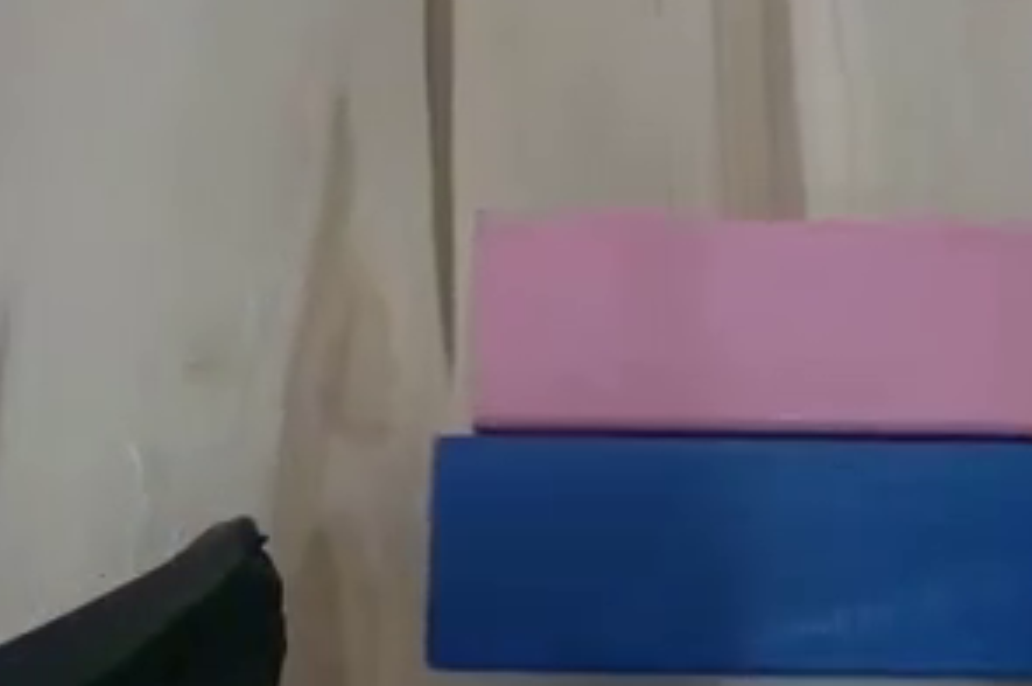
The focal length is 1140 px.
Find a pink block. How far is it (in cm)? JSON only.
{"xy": [809, 323], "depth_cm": 12.3}
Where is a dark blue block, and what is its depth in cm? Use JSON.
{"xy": [785, 554], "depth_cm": 11.7}
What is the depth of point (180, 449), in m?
0.134
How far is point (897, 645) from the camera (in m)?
0.115
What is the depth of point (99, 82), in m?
0.145
